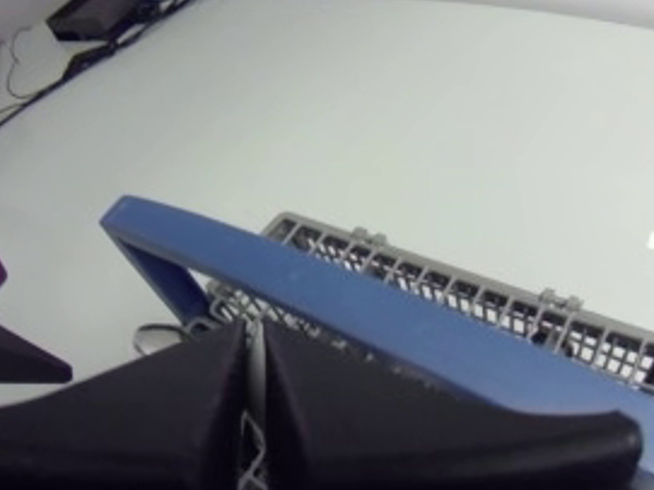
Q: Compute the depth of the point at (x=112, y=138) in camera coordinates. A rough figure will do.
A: Roughly 65 centimetres.
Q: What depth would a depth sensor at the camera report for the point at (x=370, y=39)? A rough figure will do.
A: Roughly 60 centimetres.
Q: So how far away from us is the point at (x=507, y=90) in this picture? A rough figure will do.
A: Roughly 48 centimetres.
